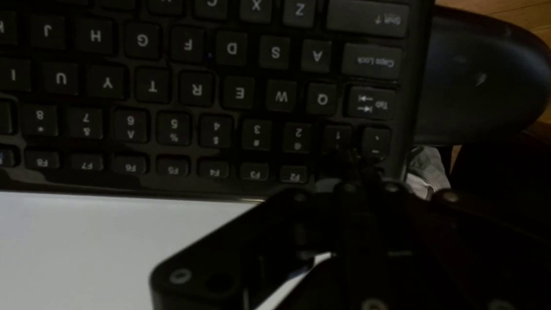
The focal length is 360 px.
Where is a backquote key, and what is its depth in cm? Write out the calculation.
Pixel: (375, 142)
Endpoints: (374, 157), (377, 128)
Apparent span = sqrt((377 - 374)**2 + (157 - 128)**2) = 29 px
Real span ~ 1.4 cm
Depth = focal length * real span / apparent span = 360 * 1.4 / 29 = 17.4 cm
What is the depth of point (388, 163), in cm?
17.7
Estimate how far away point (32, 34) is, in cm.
14.7
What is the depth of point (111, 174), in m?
0.165
